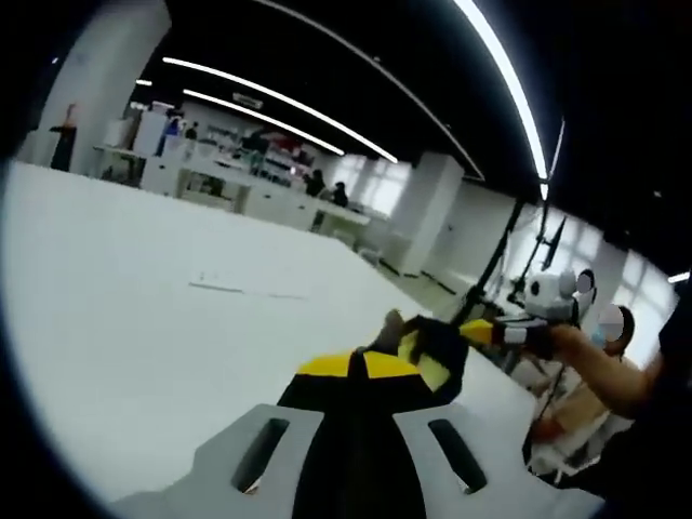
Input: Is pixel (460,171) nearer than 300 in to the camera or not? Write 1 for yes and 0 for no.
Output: 1
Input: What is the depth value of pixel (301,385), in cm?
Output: 7.8 cm
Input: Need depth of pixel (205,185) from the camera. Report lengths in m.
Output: 3.733 m
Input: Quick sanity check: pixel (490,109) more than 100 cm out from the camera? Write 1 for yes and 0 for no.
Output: 1
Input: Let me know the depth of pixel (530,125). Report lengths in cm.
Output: 161.5 cm
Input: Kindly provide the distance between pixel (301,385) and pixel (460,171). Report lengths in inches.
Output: 202.6 in
